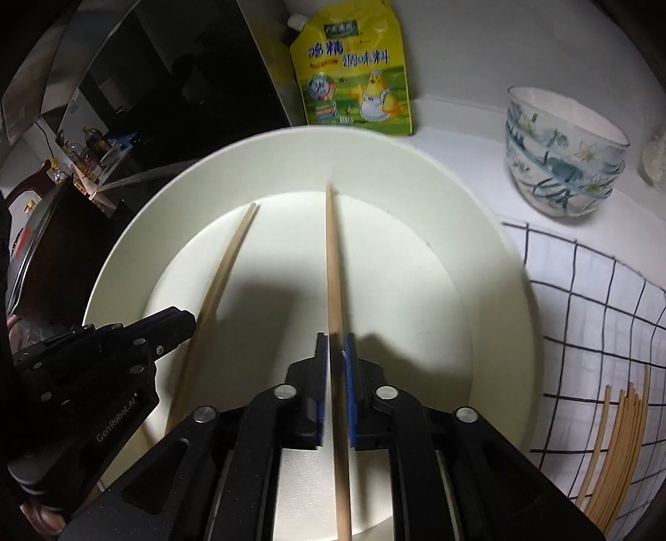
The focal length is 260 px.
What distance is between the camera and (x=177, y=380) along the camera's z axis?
153mm

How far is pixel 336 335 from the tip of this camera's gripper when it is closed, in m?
0.012

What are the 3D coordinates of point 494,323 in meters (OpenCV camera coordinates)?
(0.073, 0.018, 0.100)

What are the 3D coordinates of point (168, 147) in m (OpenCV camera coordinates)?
(-0.281, -0.230, 0.319)

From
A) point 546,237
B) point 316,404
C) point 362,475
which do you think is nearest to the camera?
point 316,404

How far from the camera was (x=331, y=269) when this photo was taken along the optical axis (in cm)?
15.7

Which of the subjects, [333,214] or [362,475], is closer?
[362,475]

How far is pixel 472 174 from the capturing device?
21.2cm

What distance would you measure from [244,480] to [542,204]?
0.830 ft

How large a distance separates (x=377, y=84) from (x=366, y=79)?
0.045 ft

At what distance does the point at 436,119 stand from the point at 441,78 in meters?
0.055

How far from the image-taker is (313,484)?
110 mm

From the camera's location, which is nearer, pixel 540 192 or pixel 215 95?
pixel 540 192

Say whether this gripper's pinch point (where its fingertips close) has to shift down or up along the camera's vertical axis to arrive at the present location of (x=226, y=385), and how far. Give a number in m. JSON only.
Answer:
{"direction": "down", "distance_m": 0.029}

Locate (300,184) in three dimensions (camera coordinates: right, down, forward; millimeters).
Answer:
(-27, -80, 195)

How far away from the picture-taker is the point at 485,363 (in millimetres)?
105

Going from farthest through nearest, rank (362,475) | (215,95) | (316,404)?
1. (215,95)
2. (362,475)
3. (316,404)

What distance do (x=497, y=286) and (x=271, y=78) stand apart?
0.870 ft

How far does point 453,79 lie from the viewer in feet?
0.622

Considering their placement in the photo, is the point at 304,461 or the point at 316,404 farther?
the point at 304,461

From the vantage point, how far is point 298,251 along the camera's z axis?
0.178 metres

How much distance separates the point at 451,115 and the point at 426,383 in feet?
0.928

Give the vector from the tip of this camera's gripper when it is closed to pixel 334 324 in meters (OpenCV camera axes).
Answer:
(-0.001, -0.014, 0.012)

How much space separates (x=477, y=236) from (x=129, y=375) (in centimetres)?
16.6

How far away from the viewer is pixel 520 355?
0.077m

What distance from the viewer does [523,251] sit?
0.150 m

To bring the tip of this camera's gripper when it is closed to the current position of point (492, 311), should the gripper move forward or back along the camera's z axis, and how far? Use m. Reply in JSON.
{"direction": "back", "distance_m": 0.027}
